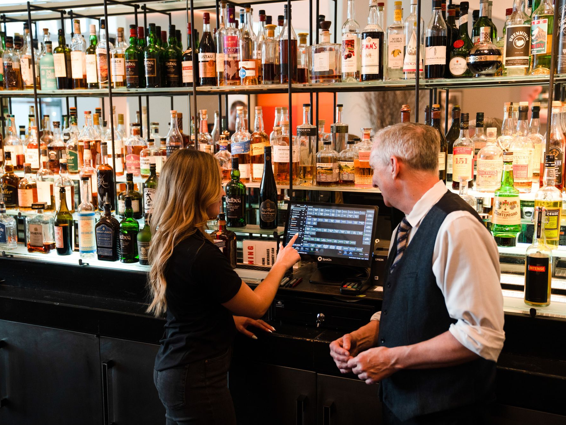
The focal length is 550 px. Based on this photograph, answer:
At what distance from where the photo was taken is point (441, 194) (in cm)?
158

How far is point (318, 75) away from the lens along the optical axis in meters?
2.48

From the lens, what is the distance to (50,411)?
280 centimetres

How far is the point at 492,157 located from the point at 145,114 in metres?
2.13

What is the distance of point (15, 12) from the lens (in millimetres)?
3272

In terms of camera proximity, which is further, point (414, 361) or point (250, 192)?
point (250, 192)

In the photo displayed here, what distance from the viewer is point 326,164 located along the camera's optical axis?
2.52 metres

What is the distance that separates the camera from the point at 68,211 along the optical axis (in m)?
3.05

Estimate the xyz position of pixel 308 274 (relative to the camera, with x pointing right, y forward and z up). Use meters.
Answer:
(0.12, 2.49, -0.28)

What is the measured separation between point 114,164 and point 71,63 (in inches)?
25.1

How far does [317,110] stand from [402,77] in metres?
0.65

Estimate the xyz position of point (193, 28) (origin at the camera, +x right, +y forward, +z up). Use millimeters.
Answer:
(-429, 2623, 879)

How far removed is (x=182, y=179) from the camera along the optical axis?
1.85m

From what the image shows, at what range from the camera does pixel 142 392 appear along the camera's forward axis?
8.43 ft

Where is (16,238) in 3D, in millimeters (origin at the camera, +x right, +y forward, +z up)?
(-1574, 3204, -152)

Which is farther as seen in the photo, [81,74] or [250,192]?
[250,192]

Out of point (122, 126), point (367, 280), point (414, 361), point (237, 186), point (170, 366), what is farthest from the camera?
point (122, 126)

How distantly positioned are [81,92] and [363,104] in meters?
3.34

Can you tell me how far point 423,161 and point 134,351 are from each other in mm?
1681

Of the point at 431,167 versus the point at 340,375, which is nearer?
the point at 431,167

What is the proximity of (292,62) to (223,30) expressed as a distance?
0.43 m

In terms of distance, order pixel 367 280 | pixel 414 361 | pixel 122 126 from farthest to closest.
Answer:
pixel 122 126 > pixel 367 280 > pixel 414 361

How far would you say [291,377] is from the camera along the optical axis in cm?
223
